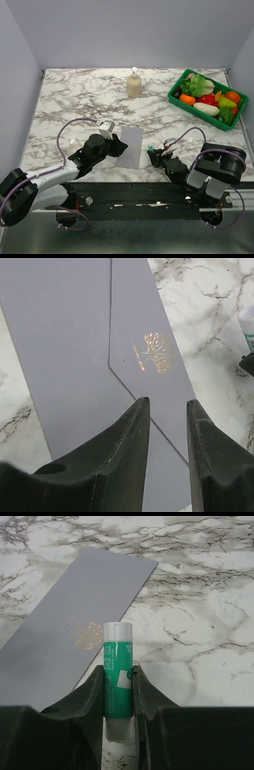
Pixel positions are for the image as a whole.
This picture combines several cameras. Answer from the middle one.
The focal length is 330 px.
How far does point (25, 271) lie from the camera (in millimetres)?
220

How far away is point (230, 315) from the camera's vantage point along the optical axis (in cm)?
28.1

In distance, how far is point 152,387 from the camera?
0.239 meters

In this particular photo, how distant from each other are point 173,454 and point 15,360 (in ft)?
0.399

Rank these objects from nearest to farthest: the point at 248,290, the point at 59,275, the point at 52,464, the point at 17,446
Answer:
the point at 52,464
the point at 17,446
the point at 59,275
the point at 248,290

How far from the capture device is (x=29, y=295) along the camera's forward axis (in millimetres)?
219

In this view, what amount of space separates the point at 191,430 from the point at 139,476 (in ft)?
0.085

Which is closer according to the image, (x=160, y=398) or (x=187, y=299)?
(x=160, y=398)

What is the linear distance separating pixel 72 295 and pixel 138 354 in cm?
6.1

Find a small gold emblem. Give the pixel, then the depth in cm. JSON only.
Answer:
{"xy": [156, 353], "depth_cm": 24.5}

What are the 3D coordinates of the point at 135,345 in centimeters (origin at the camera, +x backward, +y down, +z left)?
(-24.0, -2.8, -0.6)

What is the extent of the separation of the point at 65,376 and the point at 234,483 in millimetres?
189

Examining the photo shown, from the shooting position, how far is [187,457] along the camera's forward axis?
240 mm

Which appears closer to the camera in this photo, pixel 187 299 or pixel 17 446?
pixel 17 446

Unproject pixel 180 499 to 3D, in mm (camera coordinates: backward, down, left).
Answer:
(-235, 81, -38)

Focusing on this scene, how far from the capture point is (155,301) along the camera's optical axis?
0.253m

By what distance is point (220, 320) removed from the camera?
27.6 cm

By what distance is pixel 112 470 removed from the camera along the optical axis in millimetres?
77
